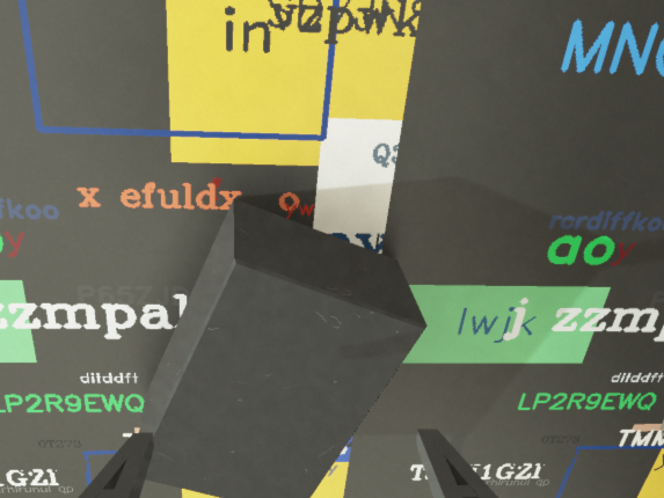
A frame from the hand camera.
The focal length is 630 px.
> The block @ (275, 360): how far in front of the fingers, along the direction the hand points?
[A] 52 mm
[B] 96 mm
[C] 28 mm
[C] 28 mm
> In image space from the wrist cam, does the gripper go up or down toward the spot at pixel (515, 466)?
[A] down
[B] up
[A] down
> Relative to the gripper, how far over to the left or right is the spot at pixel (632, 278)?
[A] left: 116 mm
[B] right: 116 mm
[B] right: 116 mm
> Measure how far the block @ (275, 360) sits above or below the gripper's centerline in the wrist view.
up: 5 mm
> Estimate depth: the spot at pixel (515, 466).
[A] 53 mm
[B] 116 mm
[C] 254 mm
[C] 254 mm
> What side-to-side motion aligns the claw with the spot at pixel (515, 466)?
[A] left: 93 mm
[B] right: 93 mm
[B] right: 93 mm
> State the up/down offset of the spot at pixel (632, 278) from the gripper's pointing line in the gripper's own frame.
up: 14 mm
